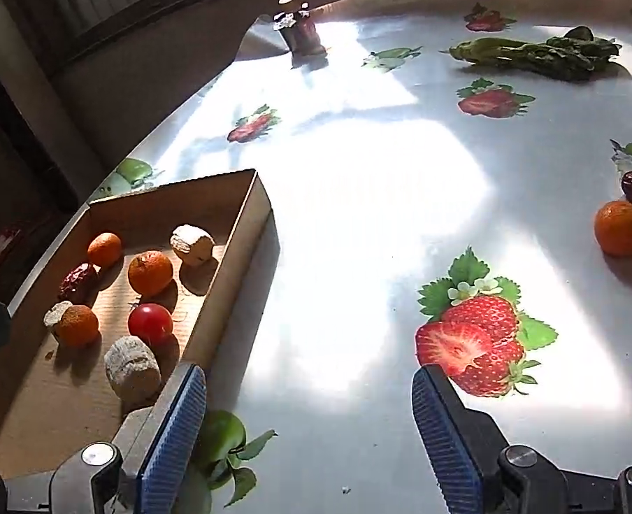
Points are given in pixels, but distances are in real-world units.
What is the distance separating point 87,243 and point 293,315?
0.25 meters

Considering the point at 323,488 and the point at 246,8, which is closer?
the point at 323,488

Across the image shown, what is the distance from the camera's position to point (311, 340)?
0.790ft

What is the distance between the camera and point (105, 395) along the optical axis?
25.3cm

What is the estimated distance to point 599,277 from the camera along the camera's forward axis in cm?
20.2

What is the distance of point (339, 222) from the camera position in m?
0.31

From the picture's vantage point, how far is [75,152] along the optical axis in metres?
1.75

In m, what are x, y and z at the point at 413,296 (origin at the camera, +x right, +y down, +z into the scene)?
(0.055, 0.022, 0.239)

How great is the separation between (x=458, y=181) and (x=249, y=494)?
0.24 m

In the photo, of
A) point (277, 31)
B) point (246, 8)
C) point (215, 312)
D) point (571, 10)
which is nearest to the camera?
point (215, 312)

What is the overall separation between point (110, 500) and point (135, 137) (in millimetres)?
2067

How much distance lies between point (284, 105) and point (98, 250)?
0.28 metres

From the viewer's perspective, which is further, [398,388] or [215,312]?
[215,312]

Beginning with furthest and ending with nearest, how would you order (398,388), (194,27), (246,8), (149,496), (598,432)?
(194,27)
(246,8)
(398,388)
(598,432)
(149,496)

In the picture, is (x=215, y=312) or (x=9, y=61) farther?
(x=9, y=61)

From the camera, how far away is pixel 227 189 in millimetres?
338

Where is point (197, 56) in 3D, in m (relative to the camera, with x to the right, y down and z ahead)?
(-0.450, -0.769, 1.472)

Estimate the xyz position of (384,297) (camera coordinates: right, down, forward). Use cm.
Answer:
(3.9, 2.3, 24.6)

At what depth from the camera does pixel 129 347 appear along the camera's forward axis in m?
0.23

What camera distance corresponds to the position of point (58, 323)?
0.29 metres

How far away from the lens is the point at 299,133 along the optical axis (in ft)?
1.40

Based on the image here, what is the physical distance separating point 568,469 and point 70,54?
2.26 metres

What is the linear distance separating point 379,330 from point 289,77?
449mm
